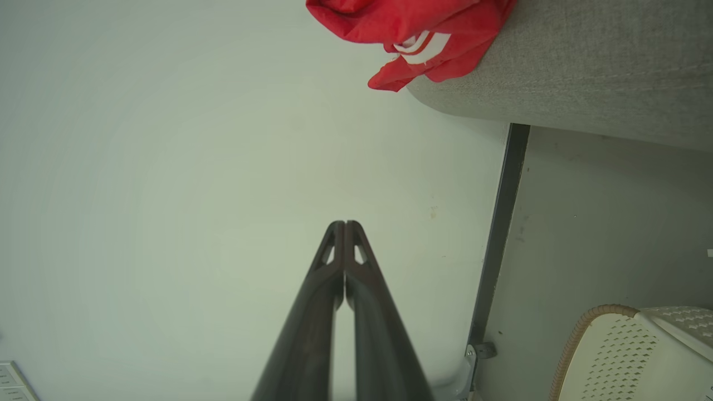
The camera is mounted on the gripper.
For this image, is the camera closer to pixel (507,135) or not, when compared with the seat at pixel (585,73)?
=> No.
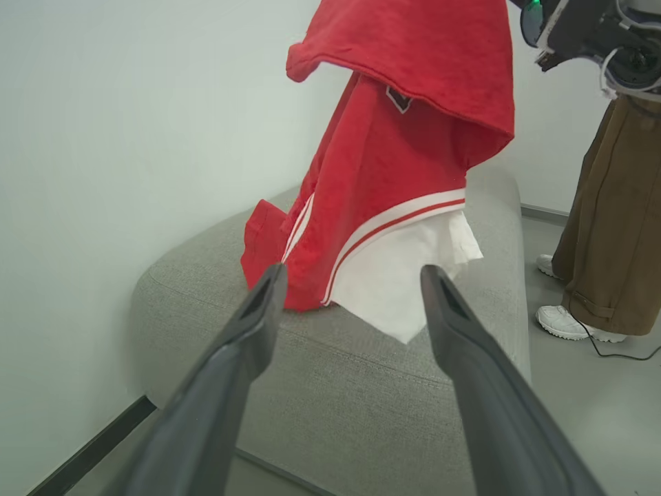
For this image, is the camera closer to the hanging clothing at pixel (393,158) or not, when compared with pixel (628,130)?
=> Yes.
